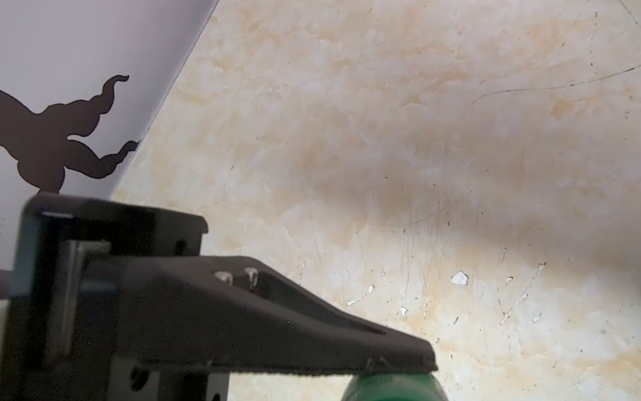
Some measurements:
I need to know: is the point at [30, 288] over 5cm from the camera? Return a boolean. true
What margin of depth does the point at [548, 161] have over the point at [66, 313] (cm)? about 21.0cm
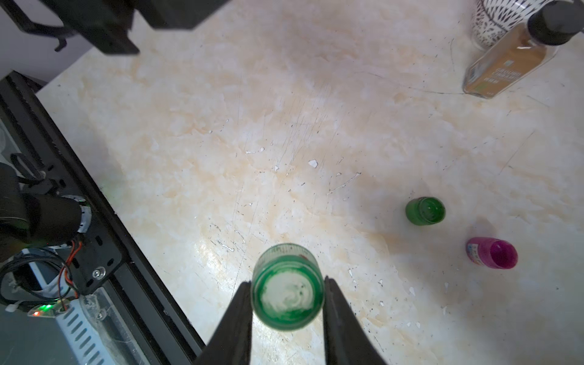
I need to know: is the point at [236, 88] over 50cm from the camera? Return a boolean. false
What margin of depth does the point at [311, 161] have over the point at [337, 332] (cm)? about 24.0cm
